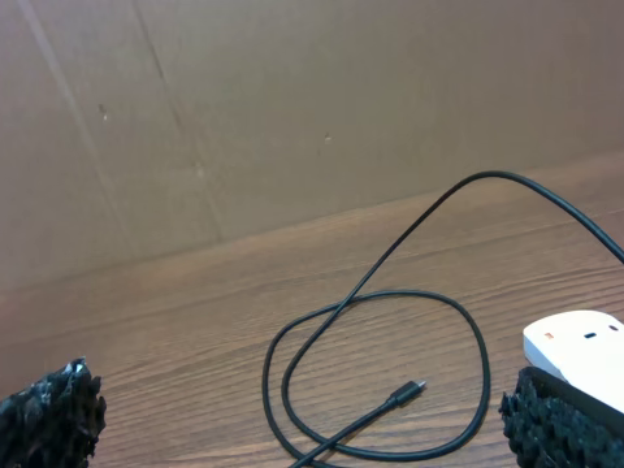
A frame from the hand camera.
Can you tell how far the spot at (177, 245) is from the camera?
around 66.3 centimeters
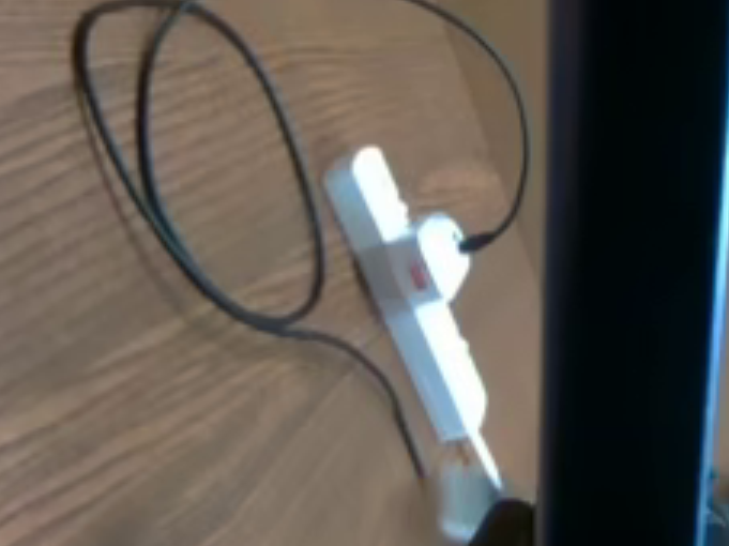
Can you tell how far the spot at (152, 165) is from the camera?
around 52.4 centimeters
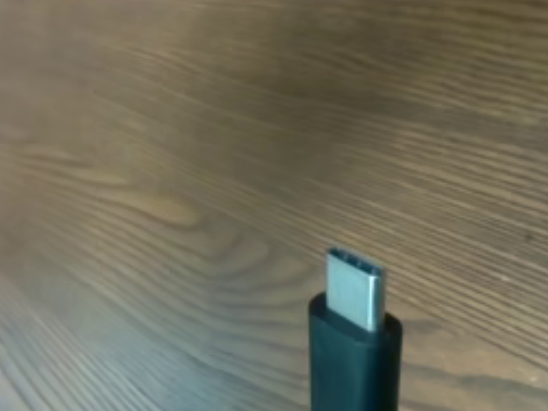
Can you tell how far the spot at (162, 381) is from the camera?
around 44.4 centimeters
